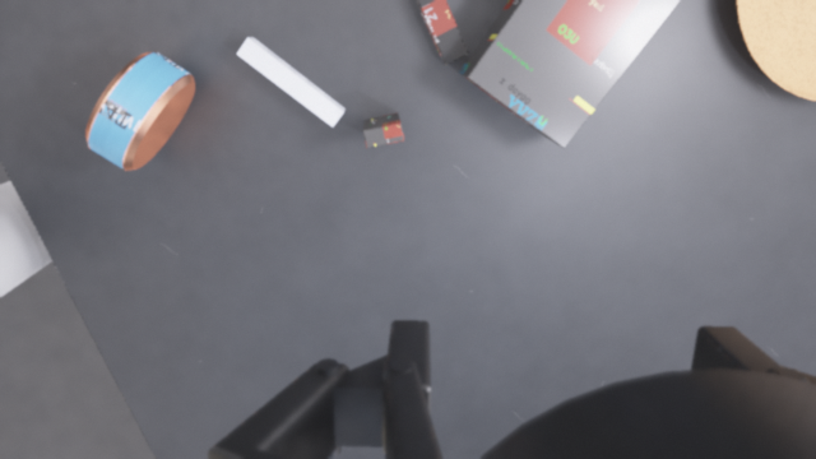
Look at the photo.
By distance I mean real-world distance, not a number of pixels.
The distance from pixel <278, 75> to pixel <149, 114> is 10.0 centimeters.
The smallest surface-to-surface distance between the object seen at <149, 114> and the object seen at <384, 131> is 12.8 centimeters.
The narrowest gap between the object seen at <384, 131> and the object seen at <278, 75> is 1.8 centimeters.
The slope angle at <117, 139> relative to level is 17°.
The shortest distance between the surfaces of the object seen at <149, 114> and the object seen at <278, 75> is 3.7 centimeters.
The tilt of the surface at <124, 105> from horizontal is 15°.
